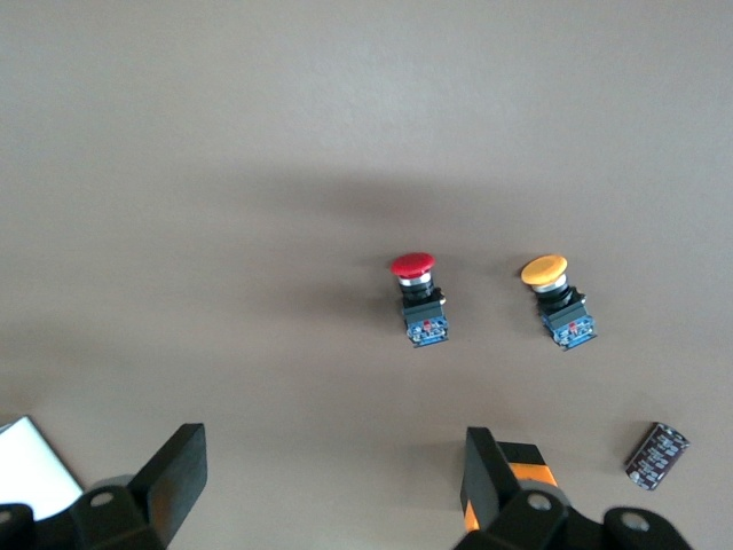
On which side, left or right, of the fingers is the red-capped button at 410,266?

Easy: right.

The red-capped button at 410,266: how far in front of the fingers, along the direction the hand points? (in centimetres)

Approx. 21.9 cm.

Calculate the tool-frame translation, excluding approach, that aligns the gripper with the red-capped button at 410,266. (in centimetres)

The gripper should go 4.8 cm to the right and 4.3 cm up.

